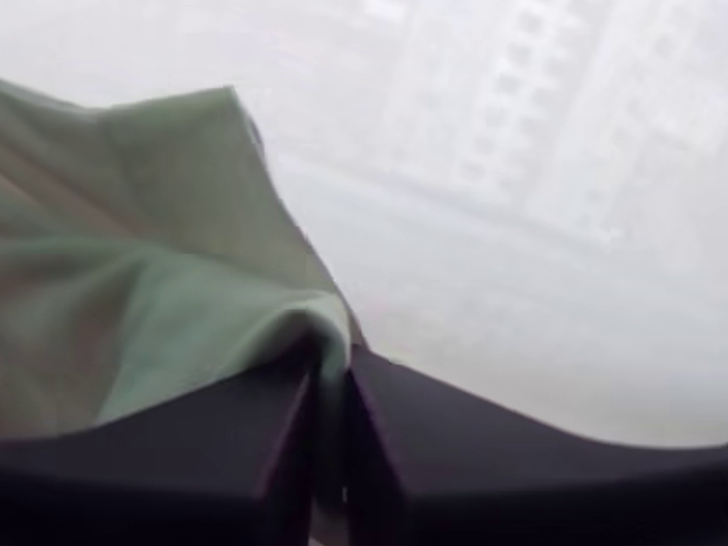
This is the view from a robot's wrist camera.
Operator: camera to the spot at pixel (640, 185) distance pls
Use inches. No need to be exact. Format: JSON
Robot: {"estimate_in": 19}
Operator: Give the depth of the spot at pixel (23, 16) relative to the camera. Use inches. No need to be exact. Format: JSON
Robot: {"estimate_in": 21}
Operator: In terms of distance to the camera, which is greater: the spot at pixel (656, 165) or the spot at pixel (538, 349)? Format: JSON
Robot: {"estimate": "spot at pixel (538, 349)"}
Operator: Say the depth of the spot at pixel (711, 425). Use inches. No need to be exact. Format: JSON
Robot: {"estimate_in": 24}
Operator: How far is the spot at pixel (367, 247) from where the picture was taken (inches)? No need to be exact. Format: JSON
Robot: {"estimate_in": 24}
